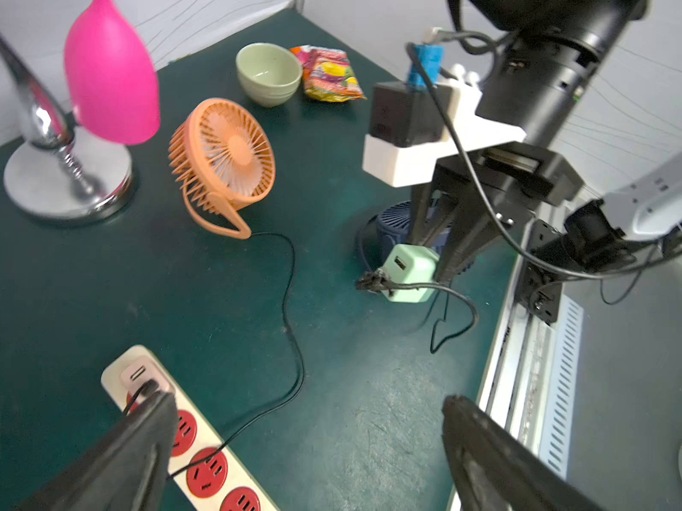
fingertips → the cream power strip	23.9 cm
